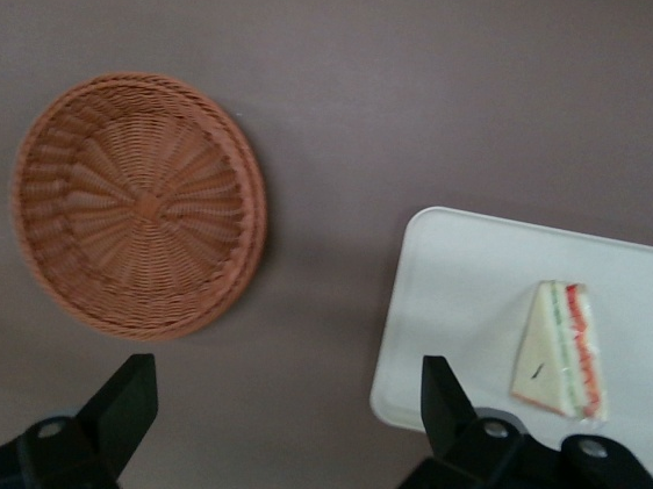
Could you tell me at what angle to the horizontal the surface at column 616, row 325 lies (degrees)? 0
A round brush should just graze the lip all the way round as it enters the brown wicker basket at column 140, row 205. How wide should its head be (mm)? 273
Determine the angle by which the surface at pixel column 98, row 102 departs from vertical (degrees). 30
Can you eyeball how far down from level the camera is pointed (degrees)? 79
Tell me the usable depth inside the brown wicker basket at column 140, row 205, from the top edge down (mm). 44
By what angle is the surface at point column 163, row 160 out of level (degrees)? 2
